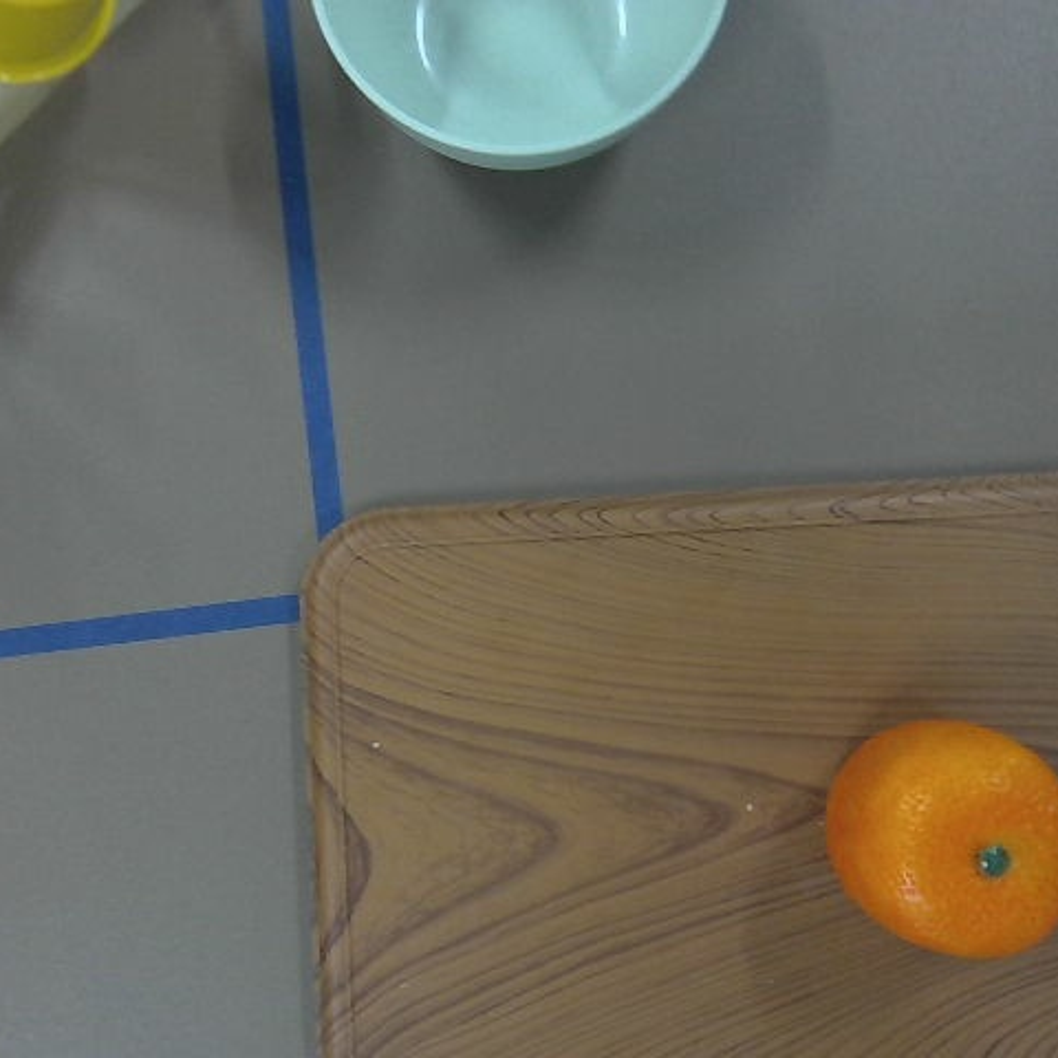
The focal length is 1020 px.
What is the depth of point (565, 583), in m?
0.35
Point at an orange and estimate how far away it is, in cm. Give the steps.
Pixel: (953, 825)
Endpoints: (927, 946), (982, 728)
Apparent size = √((982 - 927)² + (946 - 728)²) = 225 px
Real size ≈ 6.8 cm
Depth = focal length · real size / apparent size = 1020 · 6.8 / 225 = 30.8 cm
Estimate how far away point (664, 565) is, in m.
0.35
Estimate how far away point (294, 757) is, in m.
0.36
